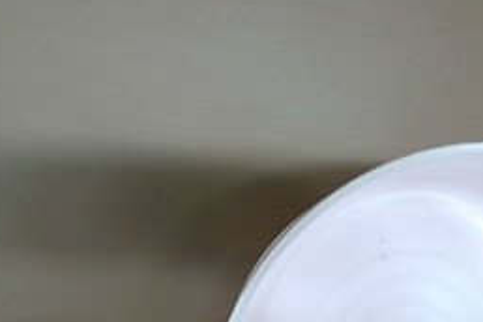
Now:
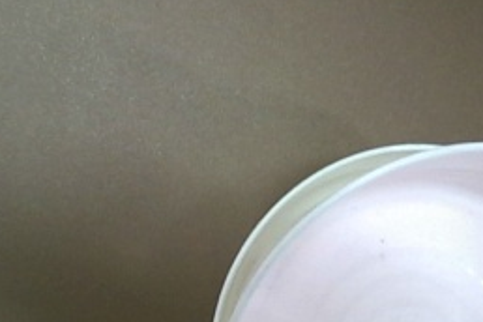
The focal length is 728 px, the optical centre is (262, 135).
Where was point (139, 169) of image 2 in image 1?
out of view
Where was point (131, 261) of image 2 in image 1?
out of view
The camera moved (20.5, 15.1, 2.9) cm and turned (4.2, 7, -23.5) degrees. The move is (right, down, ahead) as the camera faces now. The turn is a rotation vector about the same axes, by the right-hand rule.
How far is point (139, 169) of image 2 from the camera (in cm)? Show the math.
Same point in image 1: out of view, so can't triangulate
Depth ≈ 23.8 cm
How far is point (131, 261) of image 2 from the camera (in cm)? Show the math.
Same point in image 1: out of view, so can't triangulate
Depth ≈ 23.8 cm
